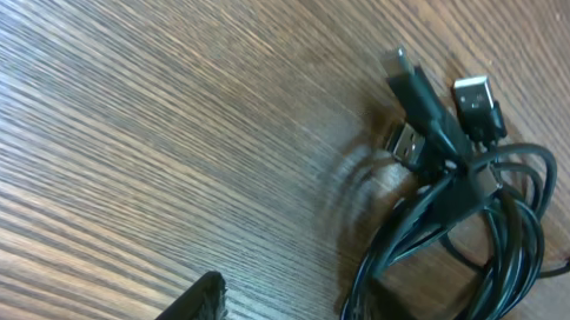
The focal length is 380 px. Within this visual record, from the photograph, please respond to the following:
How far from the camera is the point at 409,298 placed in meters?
0.20

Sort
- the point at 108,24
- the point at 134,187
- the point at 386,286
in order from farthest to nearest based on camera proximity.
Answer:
the point at 386,286 → the point at 134,187 → the point at 108,24

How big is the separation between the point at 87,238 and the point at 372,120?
112 mm

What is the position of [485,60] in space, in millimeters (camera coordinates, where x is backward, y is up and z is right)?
(-147, 39, 79)

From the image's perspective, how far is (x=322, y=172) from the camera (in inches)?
5.87

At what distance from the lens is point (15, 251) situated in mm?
131

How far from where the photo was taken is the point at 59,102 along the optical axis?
0.376ft

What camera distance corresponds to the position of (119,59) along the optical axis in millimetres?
114

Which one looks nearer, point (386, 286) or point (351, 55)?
point (351, 55)

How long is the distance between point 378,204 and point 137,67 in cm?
10.8

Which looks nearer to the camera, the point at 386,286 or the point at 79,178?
the point at 79,178

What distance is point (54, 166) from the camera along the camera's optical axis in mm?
122

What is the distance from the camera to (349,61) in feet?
0.43

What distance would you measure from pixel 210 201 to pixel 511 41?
13.2cm

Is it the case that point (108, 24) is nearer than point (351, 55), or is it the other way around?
point (108, 24)

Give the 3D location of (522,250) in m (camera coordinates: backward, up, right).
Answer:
(-0.180, -0.044, 0.115)

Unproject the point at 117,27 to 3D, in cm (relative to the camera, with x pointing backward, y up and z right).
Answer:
(-11.0, 3.8, -4.8)

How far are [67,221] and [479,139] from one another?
0.16 meters

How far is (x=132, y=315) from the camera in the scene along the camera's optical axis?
155mm

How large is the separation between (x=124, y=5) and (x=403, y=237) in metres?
0.13

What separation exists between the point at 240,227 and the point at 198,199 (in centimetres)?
2.1

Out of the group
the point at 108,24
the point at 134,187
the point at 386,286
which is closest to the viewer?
the point at 108,24

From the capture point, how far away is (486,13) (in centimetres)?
13.9
